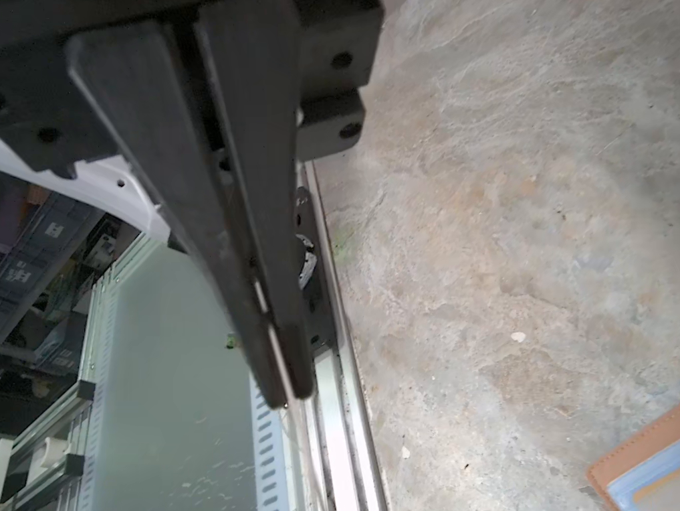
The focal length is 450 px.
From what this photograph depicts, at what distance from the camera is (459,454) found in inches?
11.47

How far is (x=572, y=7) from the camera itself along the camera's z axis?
0.394 meters

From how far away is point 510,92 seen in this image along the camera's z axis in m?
0.398

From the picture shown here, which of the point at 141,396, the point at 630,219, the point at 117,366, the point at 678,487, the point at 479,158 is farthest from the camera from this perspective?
the point at 117,366

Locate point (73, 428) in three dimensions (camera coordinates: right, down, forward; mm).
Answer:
(-439, 267, 703)

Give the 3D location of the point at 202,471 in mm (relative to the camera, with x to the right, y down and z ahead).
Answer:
(-146, 214, 449)

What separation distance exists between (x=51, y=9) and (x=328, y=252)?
1.257ft

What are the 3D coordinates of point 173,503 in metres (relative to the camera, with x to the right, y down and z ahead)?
(-0.181, 0.252, 0.457)

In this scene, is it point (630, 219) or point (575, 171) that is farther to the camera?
point (575, 171)

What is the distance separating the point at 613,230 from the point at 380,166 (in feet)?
0.761

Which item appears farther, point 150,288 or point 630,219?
point 150,288

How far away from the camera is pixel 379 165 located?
473mm

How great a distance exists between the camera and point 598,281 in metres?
0.284

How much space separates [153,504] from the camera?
0.481m

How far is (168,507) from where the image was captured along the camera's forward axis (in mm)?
460

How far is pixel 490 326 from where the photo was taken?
0.318 meters

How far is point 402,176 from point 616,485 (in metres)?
0.294

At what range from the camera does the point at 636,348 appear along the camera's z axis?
10.00 inches

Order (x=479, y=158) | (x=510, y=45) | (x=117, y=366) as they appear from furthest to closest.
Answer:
(x=117, y=366)
(x=510, y=45)
(x=479, y=158)

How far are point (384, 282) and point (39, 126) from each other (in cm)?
31.4

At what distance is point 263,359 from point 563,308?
25.2 cm

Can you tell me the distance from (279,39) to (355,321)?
0.324 m

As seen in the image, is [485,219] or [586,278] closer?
[586,278]
